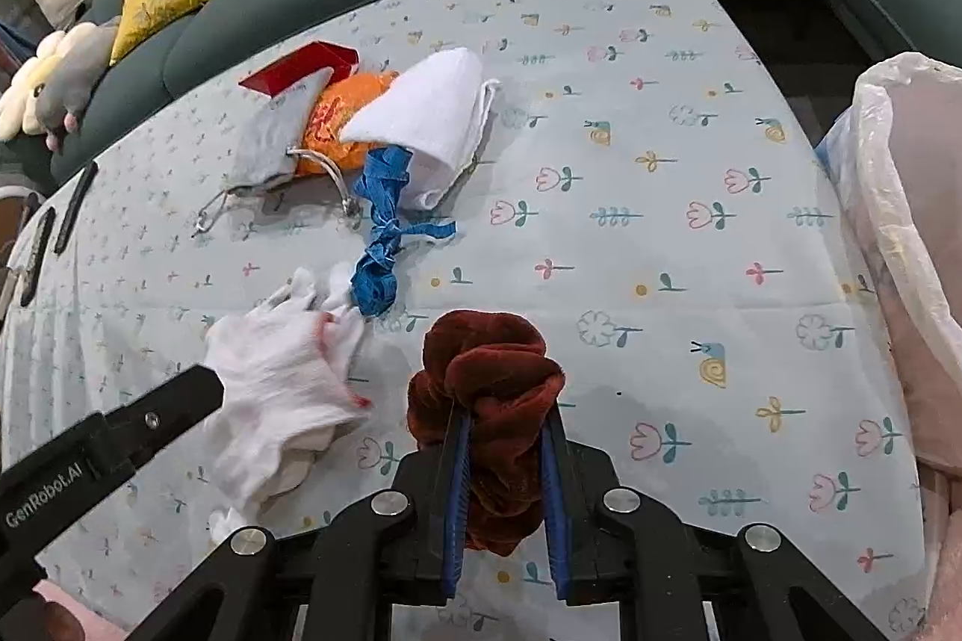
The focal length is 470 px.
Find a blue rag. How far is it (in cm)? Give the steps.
Location: (384, 177)
Endpoints: (372, 231), (454, 232)
Size in pixels = √((454 - 372)² + (232 - 231)²) = 82 px
Physical size ≈ 4.3 cm
Depth = focal length × physical size / size in pixels = 470 × 4.3 / 82 = 24.6 cm
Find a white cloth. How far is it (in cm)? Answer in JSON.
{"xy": [434, 110], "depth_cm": 23.3}
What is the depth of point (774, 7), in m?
0.833
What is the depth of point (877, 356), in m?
0.151
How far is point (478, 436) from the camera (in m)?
0.107
